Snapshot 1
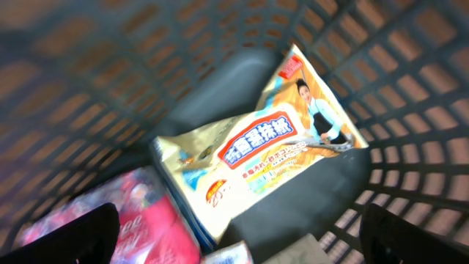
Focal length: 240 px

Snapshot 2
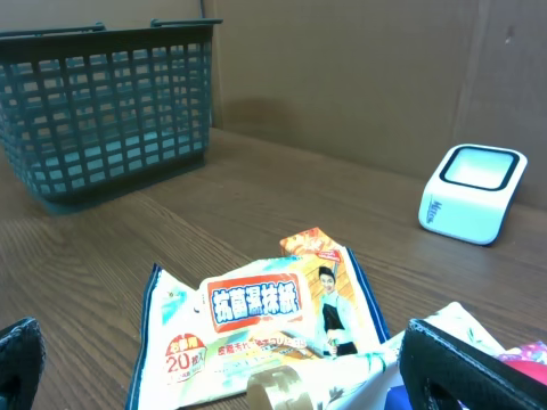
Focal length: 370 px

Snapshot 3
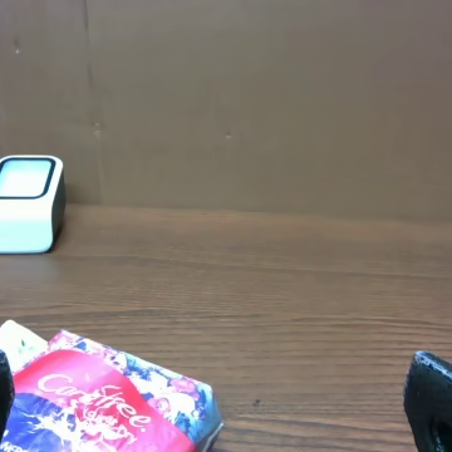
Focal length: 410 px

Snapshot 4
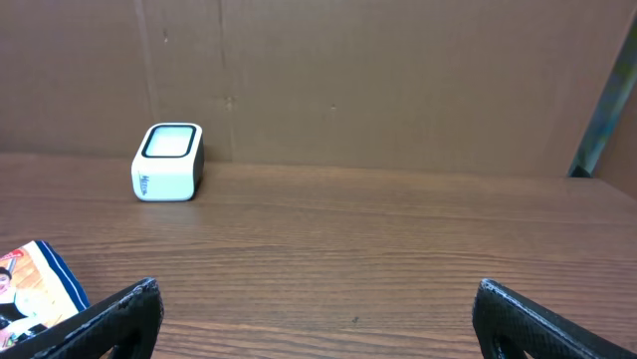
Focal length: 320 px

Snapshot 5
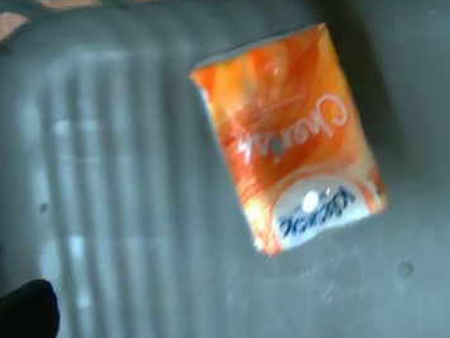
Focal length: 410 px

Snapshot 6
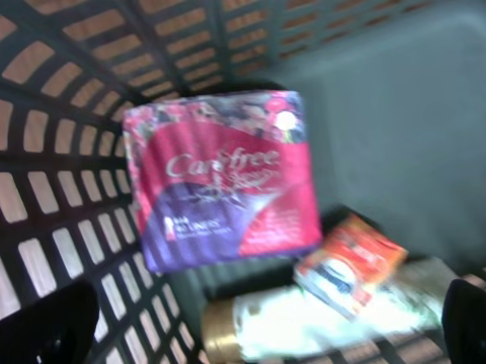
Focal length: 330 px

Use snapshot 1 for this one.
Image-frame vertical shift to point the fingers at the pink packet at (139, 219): Down.
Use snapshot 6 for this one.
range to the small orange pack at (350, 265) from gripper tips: 17.2 centimetres.
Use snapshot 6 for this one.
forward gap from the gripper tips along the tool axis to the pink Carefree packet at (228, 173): 13.7 centimetres.
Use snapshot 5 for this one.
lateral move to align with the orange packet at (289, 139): 0.9 centimetres right.
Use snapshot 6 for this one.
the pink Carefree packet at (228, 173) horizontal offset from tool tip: 2.5 centimetres left.
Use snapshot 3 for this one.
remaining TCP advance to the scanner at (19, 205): 37.0 centimetres.
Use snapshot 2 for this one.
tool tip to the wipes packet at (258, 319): 22.4 centimetres.
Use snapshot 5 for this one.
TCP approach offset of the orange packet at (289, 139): 6.2 centimetres.
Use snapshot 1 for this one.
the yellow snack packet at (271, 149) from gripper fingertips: 16.2 centimetres.
